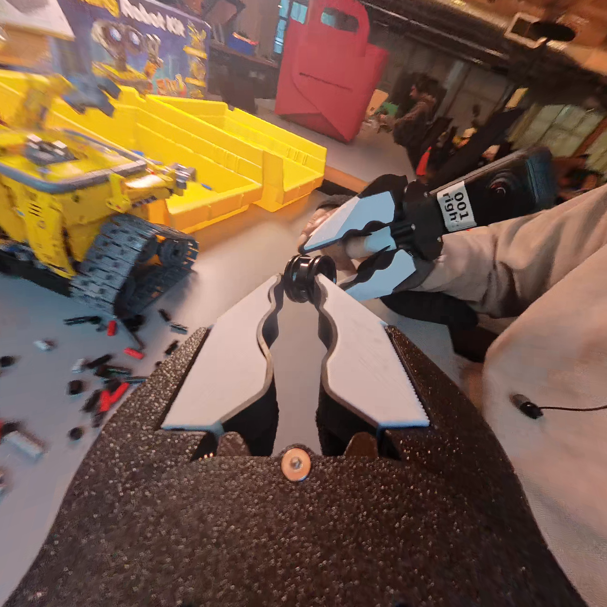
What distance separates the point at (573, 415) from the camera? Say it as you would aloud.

one hundred eighty-five millimetres

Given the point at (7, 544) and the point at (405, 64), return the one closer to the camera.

the point at (7, 544)

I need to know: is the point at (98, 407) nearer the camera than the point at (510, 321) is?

yes

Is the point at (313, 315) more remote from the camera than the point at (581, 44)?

no

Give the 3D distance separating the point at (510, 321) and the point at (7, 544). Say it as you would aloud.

six hundred thirteen millimetres

